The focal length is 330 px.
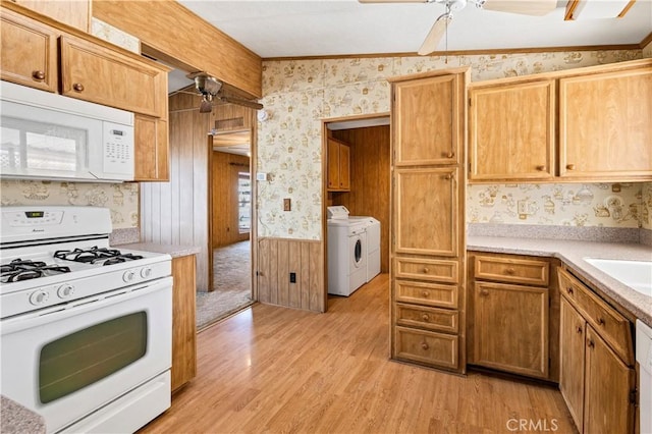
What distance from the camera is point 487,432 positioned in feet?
6.02

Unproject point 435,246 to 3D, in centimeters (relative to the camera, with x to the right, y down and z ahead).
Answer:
(80, 21, 245)

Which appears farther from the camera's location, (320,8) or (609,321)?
(320,8)

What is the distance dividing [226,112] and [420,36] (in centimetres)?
252

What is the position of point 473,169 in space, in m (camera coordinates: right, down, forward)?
(1.14, -0.37, 2.60)

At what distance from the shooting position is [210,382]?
232cm

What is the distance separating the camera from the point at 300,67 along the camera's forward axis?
3793 mm

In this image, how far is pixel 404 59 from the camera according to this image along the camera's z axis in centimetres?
326

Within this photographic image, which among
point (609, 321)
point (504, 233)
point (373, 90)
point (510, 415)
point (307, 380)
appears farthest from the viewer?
point (373, 90)

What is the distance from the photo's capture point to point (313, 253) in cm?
380

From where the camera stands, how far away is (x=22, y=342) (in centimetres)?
133

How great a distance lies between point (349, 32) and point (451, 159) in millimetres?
1514

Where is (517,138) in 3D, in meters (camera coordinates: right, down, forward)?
(1.42, -0.58, 2.48)

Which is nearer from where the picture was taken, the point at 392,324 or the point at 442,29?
the point at 442,29

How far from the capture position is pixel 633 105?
220cm

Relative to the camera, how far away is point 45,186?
195 centimetres

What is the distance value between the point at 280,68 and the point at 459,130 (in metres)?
2.40

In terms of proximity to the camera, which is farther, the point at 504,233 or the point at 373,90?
the point at 373,90

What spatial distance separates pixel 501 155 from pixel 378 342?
72.8 inches

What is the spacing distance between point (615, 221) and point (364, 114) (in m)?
2.32

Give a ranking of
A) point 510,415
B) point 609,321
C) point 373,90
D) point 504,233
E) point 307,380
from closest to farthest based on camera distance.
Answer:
point 609,321 → point 510,415 → point 307,380 → point 504,233 → point 373,90

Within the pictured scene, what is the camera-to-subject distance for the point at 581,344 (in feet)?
5.46

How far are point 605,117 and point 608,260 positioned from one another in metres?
1.03
